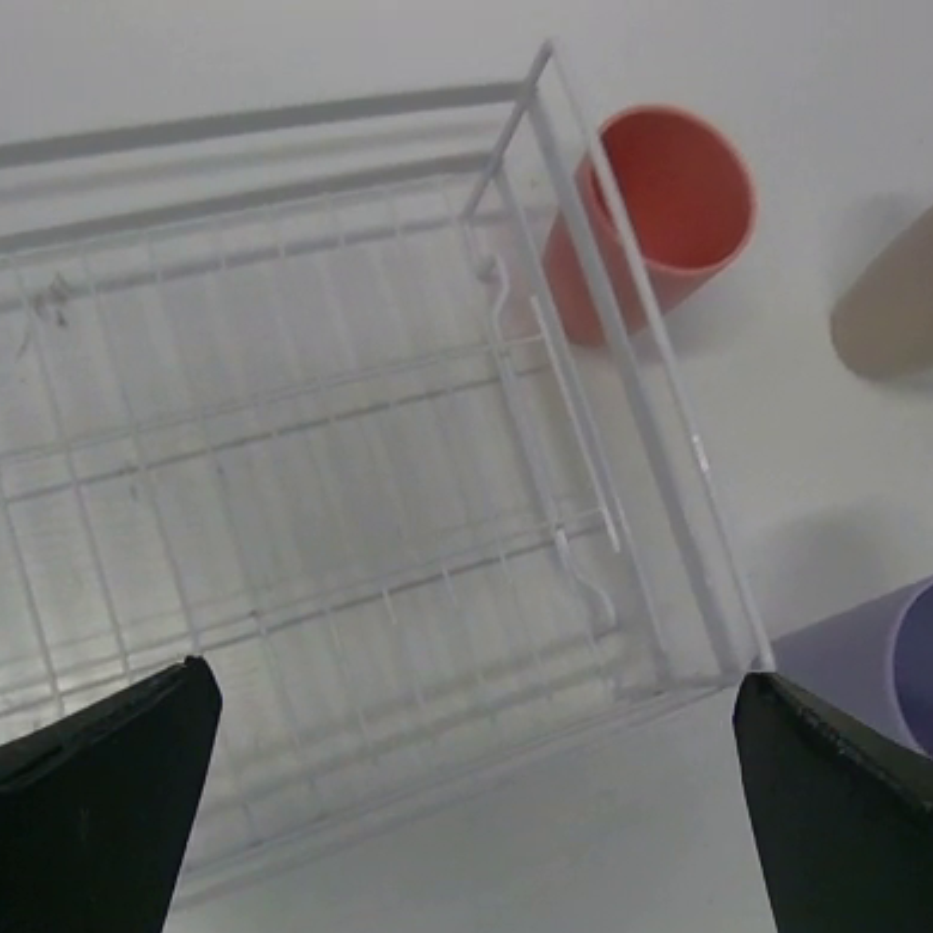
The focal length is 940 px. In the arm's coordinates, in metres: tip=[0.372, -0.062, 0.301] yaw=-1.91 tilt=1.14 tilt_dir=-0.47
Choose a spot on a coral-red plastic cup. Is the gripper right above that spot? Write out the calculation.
Coral-red plastic cup: pixel (685, 180)
Where the gripper would land: (315, 764)
Offset right in the image: about 0.142 m
Offset up in the image: about 0.262 m
Image right, in the arm's axes = (cos(yaw), sin(yaw)) = (cos(-1.91), sin(-1.91)) = (-0.333, -0.943)
Image up, in the arm's axes = (-sin(yaw), cos(yaw)) = (0.943, -0.333)
Move = offset right * image right + offset up * image up = 0.142 * (-0.333, -0.943) + 0.262 * (0.943, -0.333) = (0.200, -0.221) m
Goal = tip + move = (0.372, -0.062) + (0.200, -0.221) = (0.572, -0.283) m
Length of the move = sqrt(0.200^2 + (-0.221)^2) = 0.298 m
Lined up (within 0.02 m)? 0.298 >= 0.02, so no
